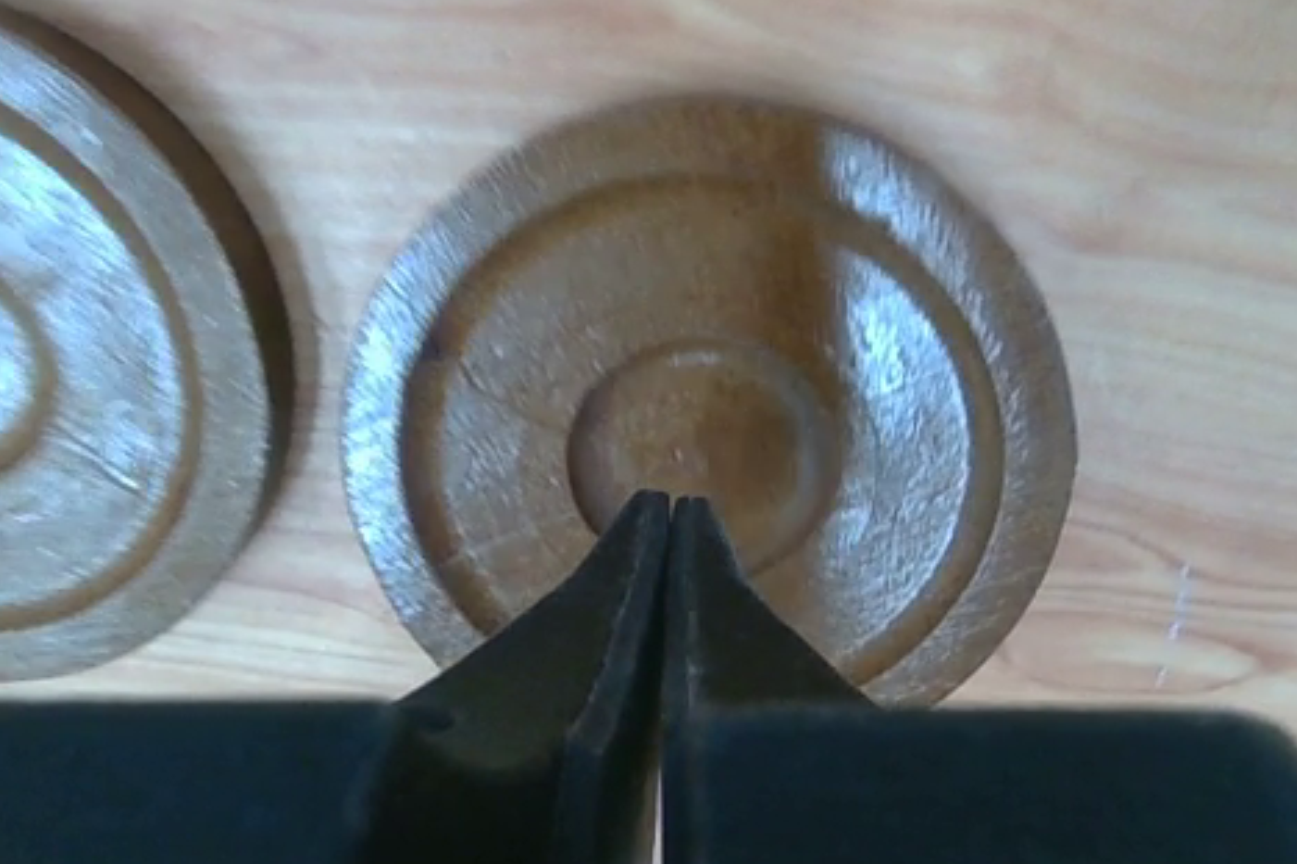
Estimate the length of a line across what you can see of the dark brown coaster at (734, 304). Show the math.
Real size ≈ 10.7 cm
Edge pixels: (352, 362), (1069, 421)
Size in pixels = √((1069 − 352)² + (421 − 362)²) = 719 px
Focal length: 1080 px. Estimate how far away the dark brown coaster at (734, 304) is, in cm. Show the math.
Depth = focal length × real size ÷ size in pixels = 1080 × 10.7 ÷ 719 = 16.1 cm
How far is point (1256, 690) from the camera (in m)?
0.18
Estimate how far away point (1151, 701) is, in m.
0.19
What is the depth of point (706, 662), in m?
0.09
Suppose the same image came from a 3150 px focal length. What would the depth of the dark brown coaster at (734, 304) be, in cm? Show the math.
Depth = focal length × real size ÷ size in pixels = 3150 × 10.7 ÷ 719 = 46.9 cm
